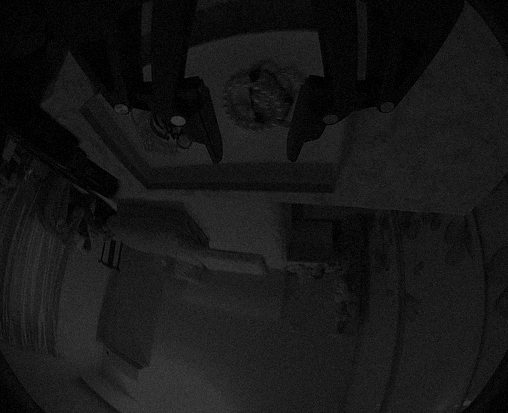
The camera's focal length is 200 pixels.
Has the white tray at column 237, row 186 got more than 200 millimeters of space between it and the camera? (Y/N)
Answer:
Y
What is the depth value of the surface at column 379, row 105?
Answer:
around 61 millimeters
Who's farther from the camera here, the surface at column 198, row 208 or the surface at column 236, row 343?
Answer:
the surface at column 236, row 343
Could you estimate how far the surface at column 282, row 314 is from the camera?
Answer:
around 1853 millimeters
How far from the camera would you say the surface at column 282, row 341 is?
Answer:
around 1701 millimeters
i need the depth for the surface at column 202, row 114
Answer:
around 79 millimeters
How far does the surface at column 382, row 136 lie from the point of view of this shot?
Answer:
around 192 millimeters
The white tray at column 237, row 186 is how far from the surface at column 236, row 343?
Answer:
around 2123 millimeters
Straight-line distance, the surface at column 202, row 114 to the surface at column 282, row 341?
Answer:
around 2210 millimeters
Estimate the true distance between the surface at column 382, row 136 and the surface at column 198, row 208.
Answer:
around 1077 millimeters
